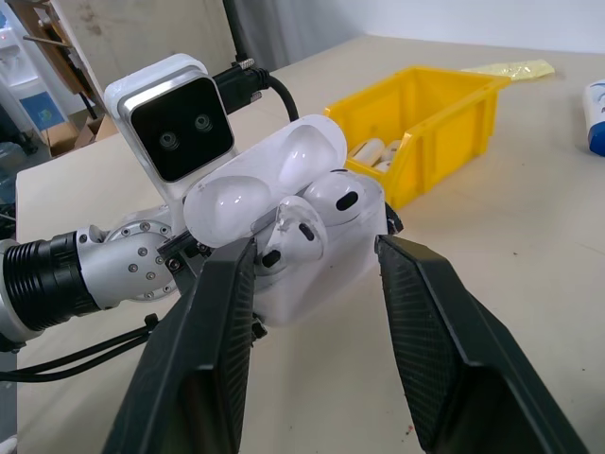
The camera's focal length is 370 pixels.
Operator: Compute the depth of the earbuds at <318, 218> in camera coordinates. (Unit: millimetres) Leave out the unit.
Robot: 106
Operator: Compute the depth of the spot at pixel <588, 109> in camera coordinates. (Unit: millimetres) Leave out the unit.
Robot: 403
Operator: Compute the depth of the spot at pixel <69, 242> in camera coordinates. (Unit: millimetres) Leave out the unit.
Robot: 224
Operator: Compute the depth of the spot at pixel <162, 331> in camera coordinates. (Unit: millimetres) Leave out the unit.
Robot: 63
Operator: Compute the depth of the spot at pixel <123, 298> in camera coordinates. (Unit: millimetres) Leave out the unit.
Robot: 233
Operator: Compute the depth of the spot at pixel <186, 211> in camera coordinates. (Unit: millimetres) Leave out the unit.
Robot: 114
